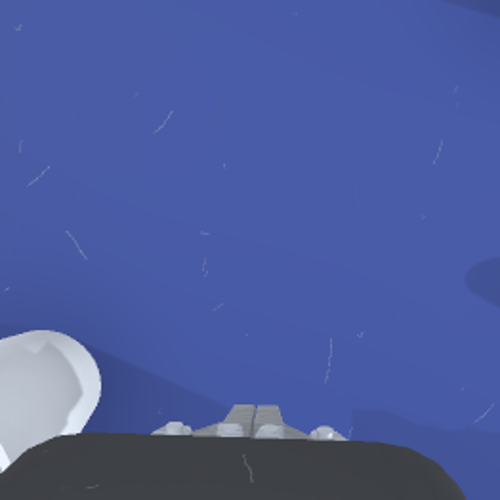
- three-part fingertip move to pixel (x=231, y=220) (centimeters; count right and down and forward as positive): (-1.3, -6.4, 5.0)
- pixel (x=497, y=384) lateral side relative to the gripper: right
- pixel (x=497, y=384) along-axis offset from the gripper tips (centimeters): 5.0
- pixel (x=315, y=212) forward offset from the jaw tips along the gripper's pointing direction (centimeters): 4.9
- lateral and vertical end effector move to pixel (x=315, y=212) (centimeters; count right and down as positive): (2.1, -6.7)
